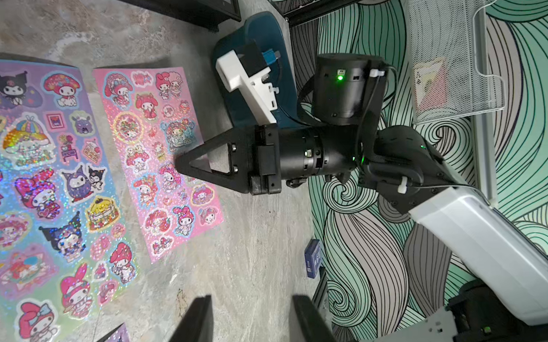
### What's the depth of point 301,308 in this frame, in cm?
around 8.6 cm

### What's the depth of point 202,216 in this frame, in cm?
around 29.8 cm

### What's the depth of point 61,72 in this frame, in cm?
around 16.6 cm

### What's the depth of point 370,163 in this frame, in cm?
around 26.7 cm

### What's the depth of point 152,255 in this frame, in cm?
around 22.7 cm

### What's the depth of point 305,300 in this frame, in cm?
around 9.1 cm

